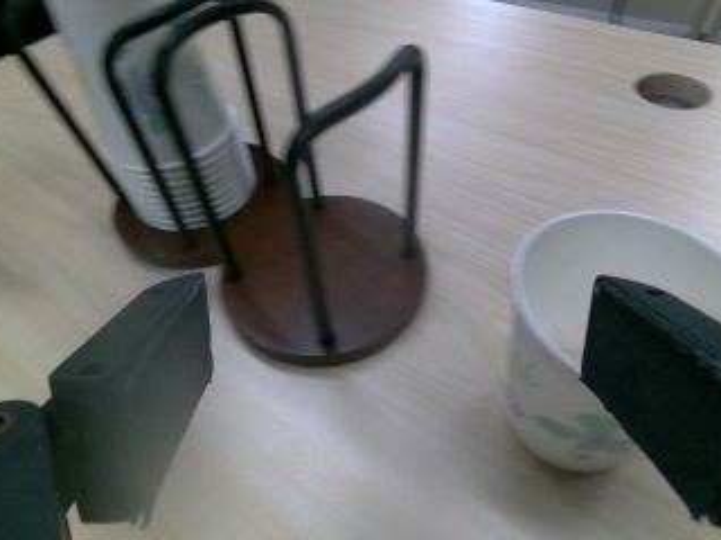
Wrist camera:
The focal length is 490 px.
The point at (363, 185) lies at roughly 30.8 centimeters from the camera.
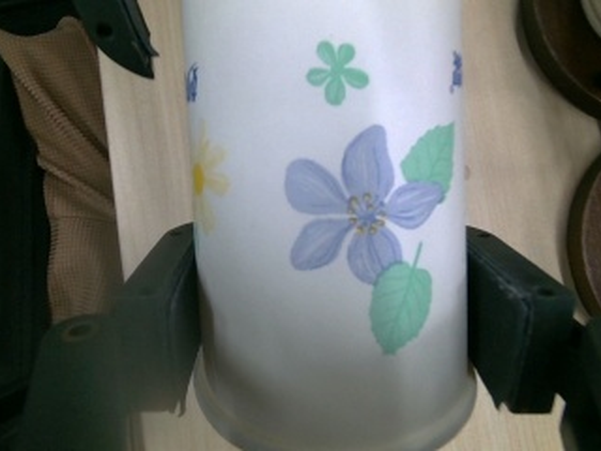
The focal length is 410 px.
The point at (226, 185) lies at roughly 6.0 centimeters from the camera.
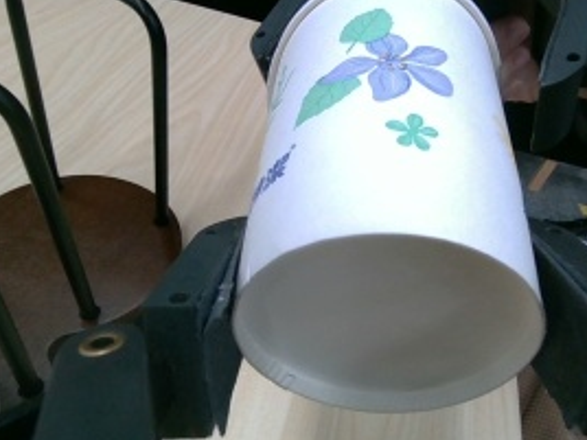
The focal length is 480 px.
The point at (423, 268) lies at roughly 6.2 centimeters from the camera.
